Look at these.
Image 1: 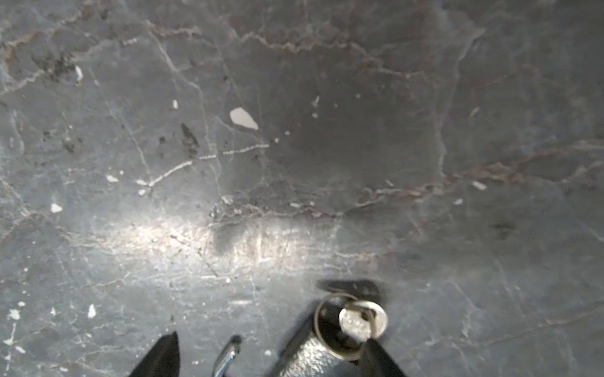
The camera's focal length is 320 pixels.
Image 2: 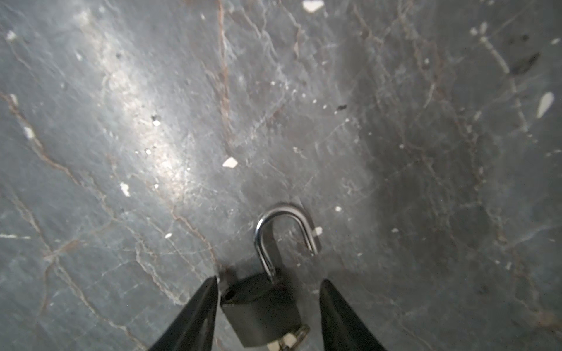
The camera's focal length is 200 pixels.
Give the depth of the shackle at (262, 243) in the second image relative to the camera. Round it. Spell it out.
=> Ten centimetres
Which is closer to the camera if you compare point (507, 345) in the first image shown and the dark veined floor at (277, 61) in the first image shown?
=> The dark veined floor at (277, 61) in the first image shown
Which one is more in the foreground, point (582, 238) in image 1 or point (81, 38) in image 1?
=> Point (81, 38) in image 1
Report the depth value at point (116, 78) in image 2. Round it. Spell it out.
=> Seven centimetres
